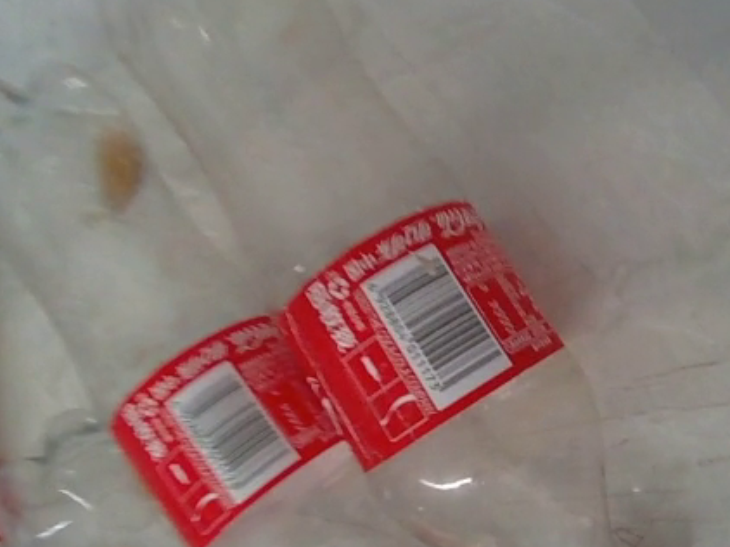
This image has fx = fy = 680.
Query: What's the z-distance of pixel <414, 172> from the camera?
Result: 21.3cm
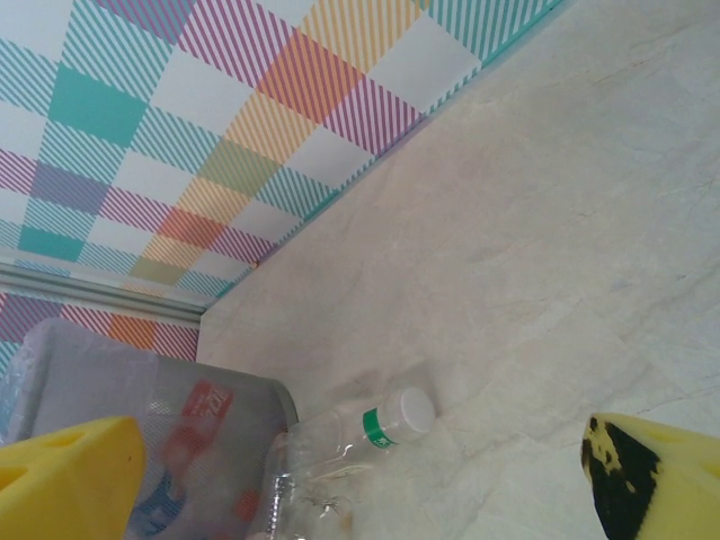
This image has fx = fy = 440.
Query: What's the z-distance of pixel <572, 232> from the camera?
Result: 32.7cm
